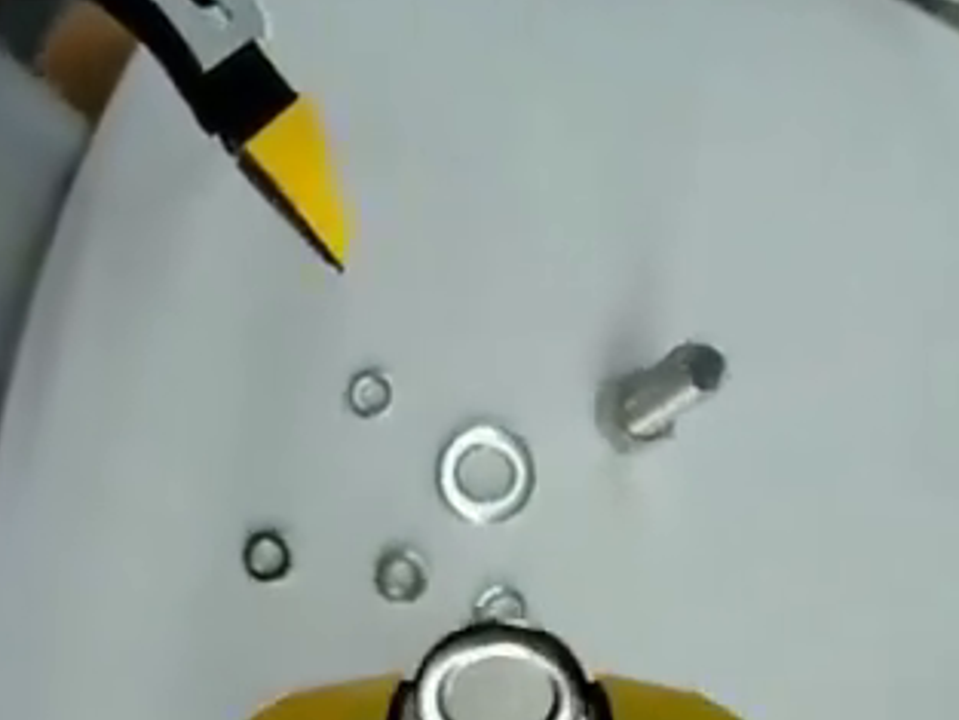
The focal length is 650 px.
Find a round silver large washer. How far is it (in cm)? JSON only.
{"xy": [479, 439], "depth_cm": 24.3}
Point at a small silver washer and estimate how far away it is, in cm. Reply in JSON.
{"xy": [369, 393], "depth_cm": 24.3}
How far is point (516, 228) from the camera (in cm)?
26.8
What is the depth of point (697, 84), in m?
0.30
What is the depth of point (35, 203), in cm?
24.7
